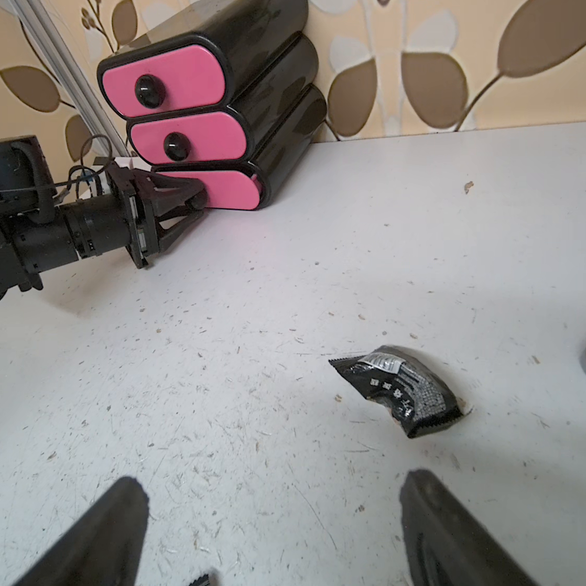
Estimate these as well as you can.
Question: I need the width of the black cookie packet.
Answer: The black cookie packet: about 35 mm.

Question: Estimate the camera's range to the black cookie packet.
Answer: Maybe 223 mm.

